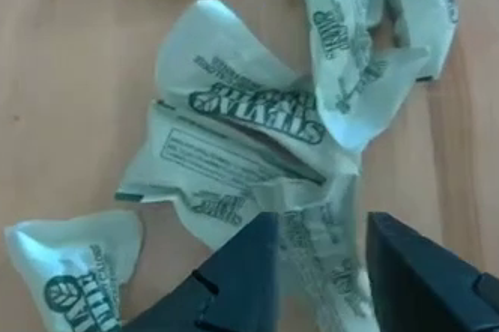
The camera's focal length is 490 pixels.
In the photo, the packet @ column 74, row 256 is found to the left of the gripper.
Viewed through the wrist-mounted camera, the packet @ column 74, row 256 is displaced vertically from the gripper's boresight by 0.007 metres down.
